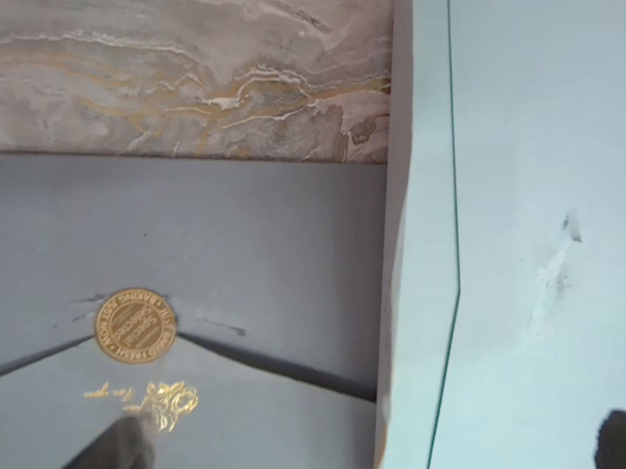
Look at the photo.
[request] If the light blue envelope at (x=542, y=231) is to end up where the round gold seal is now, must it go right or left in the camera view?
[reply] left
[request] To move the round gold seal onto the spot of the light blue envelope at (x=542, y=231) by the shortest path, which way does it go in the image, right or left?
[reply] right
[request] In pixel coordinates with the origin at the top-left and y increasing downward, which has the smaller y value: the light blue envelope at (x=542, y=231) or the round gold seal?
[reply] the light blue envelope
[request] Viewed upside down, would the light blue envelope at (x=542, y=231) look higher in the photo than the round gold seal?
[reply] no
